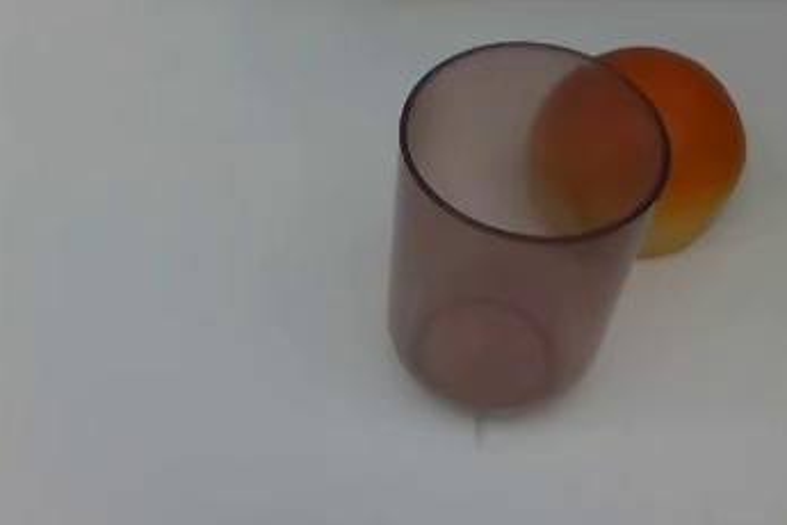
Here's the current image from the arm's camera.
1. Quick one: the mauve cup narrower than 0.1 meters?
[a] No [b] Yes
b
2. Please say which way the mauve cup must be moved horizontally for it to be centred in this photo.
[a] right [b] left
b
